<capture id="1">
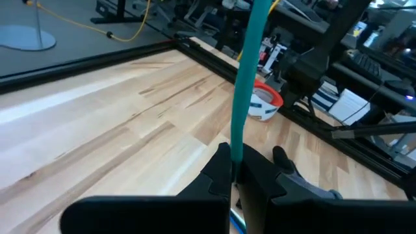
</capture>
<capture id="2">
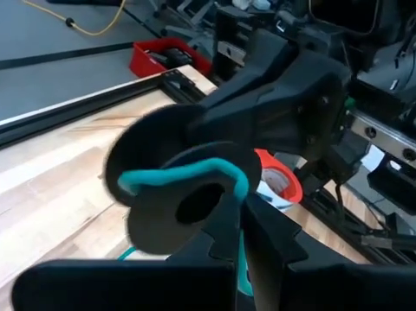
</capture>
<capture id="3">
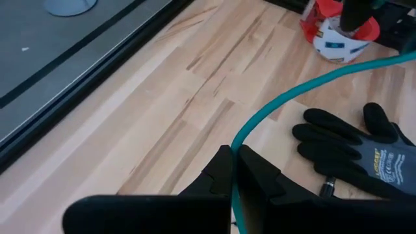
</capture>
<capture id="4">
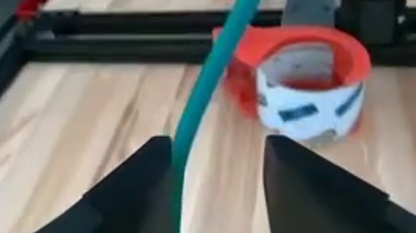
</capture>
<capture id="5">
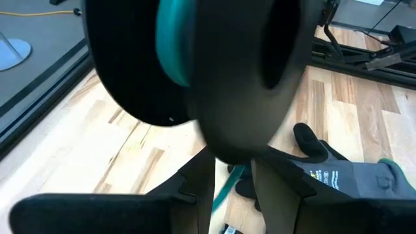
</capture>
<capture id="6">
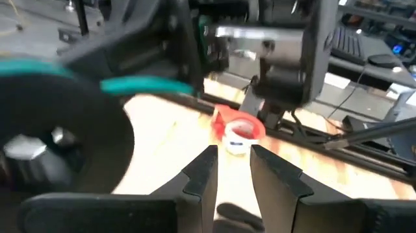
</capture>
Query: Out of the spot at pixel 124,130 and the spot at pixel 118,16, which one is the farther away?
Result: the spot at pixel 118,16
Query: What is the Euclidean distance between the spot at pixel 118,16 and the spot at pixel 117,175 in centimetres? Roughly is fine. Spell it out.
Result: nine centimetres
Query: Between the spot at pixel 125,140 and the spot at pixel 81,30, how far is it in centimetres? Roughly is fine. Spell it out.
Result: three hundred three centimetres
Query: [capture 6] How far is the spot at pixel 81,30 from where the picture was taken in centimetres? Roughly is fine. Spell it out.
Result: two hundred fifty centimetres
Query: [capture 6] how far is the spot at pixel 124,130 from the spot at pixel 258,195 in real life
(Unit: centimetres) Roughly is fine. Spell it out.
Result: six centimetres
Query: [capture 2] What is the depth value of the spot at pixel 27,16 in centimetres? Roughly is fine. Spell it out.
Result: one hundred ninety-eight centimetres
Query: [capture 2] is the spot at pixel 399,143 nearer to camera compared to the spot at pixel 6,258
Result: yep
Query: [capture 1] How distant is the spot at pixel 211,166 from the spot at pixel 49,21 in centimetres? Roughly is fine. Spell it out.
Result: two hundred seventy-two centimetres
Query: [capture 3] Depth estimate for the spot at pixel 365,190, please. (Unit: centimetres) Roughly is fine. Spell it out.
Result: twenty-seven centimetres
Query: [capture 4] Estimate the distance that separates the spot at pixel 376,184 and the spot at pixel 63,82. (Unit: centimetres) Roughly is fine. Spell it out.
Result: thirty-two centimetres
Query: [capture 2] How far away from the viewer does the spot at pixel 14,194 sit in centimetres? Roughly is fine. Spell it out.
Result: thirty-one centimetres
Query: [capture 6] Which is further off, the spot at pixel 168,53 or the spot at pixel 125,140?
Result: the spot at pixel 168,53
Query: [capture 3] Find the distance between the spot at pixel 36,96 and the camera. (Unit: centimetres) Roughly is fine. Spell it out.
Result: one hundred twenty-eight centimetres
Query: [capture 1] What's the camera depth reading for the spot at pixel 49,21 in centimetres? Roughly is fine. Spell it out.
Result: two hundred six centimetres
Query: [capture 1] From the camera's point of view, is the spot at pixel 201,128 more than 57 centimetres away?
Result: nope
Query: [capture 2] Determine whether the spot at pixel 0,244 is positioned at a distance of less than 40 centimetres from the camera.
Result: yep
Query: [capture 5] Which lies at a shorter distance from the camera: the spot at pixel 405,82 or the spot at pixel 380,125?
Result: the spot at pixel 380,125
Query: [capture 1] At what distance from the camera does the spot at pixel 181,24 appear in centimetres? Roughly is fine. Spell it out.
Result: three hundred twenty-six centimetres
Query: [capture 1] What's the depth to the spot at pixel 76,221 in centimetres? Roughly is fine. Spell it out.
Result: four centimetres
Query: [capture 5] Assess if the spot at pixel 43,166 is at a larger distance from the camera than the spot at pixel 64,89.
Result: nope
